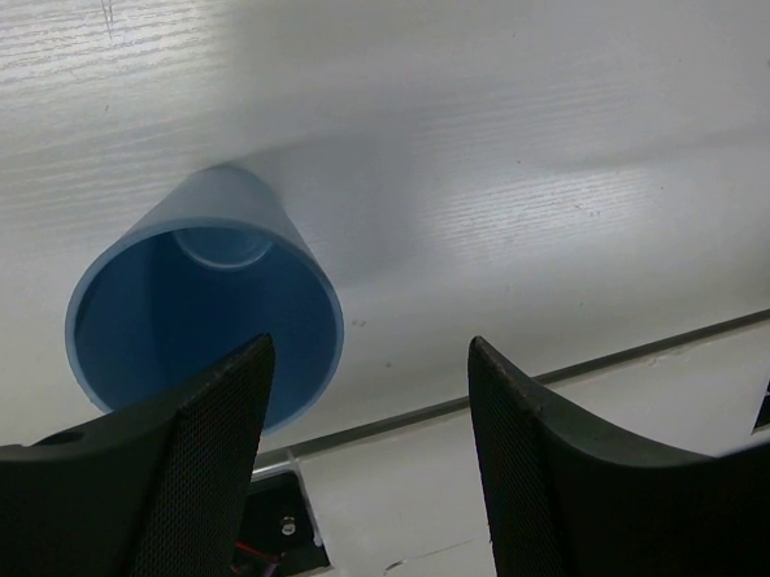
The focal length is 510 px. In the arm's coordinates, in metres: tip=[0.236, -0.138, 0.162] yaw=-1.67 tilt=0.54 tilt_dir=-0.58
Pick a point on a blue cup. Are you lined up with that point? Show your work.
Blue cup: at (216, 270)
Where the gripper would land: (306, 208)
Offset right in the image ≈ -0.053 m
Offset up in the image ≈ -0.031 m
Image right, in the arm's axes = (cos(yaw), sin(yaw)) = (cos(-1.67), sin(-1.67)) = (-0.099, -0.995)
Image up, in the arm's axes = (-sin(yaw), cos(yaw)) = (0.995, -0.099)
Move = offset right * image right + offset up * image up = -0.053 * (-0.099, -0.995) + (-0.031) * (0.995, -0.099) = (-0.026, 0.056) m
Target = tip + move = (0.236, -0.138) + (-0.026, 0.056) = (0.210, -0.082) m
Length of the move = sqrt((-0.026)^2 + 0.056^2) = 0.062 m
Lined up (within 0.02 m)? 0.062 >= 0.02, so no
